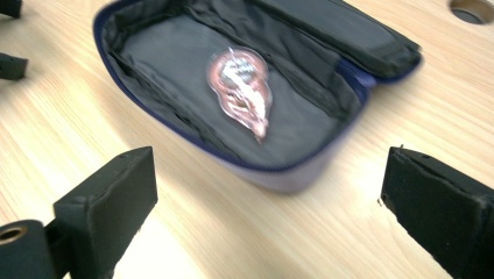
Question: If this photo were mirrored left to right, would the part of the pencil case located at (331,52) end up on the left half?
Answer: yes

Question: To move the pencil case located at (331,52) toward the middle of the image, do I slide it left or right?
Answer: left

